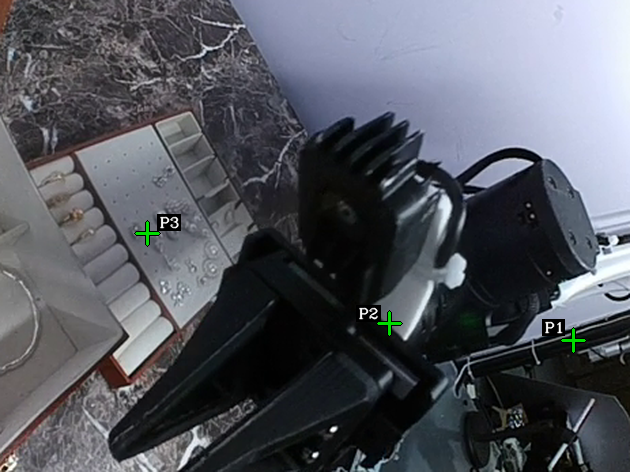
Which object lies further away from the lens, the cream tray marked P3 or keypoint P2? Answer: My answer is the cream tray marked P3.
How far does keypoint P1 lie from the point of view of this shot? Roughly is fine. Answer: Roughly 28 inches.
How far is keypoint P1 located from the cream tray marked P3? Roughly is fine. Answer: Estimated: 28 inches.
